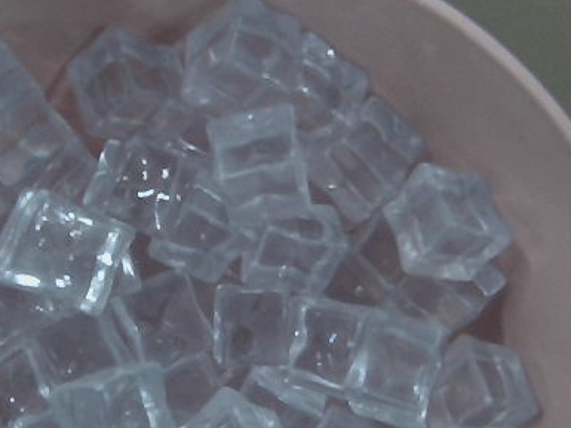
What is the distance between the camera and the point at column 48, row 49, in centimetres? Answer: 16 cm from the camera.
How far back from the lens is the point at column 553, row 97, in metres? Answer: It's about 0.28 m away.
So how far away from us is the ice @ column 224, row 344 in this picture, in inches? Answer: Roughly 7 in from the viewpoint.
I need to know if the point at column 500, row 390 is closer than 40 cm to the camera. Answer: yes
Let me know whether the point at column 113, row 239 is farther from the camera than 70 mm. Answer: yes
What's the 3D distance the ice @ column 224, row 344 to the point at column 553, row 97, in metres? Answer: About 0.17 m, straight-line.
